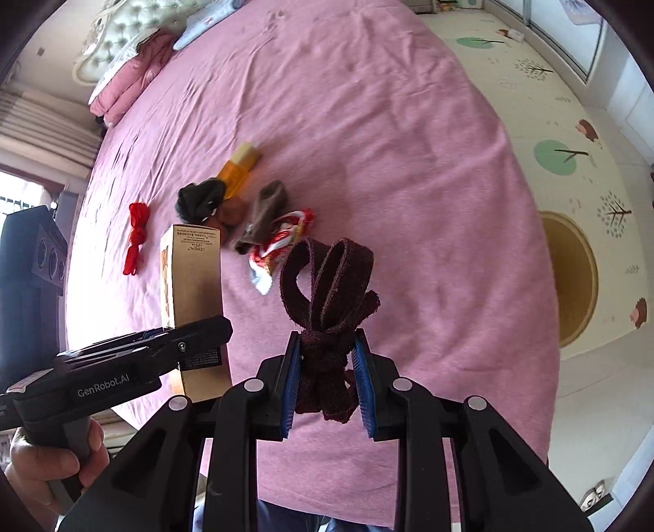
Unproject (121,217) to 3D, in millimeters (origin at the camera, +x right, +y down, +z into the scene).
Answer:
(-603, -170, 544)

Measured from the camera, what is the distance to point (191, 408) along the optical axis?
65 mm

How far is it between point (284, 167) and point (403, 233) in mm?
176

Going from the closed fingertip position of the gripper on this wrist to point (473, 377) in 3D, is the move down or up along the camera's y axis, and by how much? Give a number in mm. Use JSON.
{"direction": "down", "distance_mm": 55}

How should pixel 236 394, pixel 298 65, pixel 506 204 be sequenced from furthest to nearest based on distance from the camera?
pixel 298 65
pixel 506 204
pixel 236 394

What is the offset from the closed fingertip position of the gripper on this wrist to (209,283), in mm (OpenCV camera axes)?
(-76, -31, 20)

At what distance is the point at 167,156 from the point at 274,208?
441 mm

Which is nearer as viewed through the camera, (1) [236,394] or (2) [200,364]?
(1) [236,394]

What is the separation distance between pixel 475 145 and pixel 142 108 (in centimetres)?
136.1

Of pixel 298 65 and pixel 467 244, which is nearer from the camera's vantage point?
pixel 467 244

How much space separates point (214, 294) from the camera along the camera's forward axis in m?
0.15

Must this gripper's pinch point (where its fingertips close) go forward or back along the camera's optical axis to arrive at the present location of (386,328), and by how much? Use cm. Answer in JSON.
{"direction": "forward", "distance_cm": 9.6}

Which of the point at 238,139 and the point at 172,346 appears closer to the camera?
the point at 172,346

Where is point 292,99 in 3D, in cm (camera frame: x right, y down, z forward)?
(-5.2, -27.6, 32.1)

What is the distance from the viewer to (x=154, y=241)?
421mm

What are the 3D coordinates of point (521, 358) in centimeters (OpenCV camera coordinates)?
(17.9, 7.6, 16.8)

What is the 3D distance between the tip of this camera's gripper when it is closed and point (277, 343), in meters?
0.15

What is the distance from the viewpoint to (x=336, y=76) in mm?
296

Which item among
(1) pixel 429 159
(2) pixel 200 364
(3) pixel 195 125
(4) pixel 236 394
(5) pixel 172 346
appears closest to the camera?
(4) pixel 236 394

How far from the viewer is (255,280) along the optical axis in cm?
25.3

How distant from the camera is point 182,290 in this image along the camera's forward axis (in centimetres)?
13.6

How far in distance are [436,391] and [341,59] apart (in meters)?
0.47

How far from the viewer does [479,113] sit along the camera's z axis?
0.714 feet

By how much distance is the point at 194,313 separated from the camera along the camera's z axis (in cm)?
14.0

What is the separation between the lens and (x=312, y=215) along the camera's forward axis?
26.2cm

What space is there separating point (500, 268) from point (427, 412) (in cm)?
19.0

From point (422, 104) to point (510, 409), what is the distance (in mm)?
352
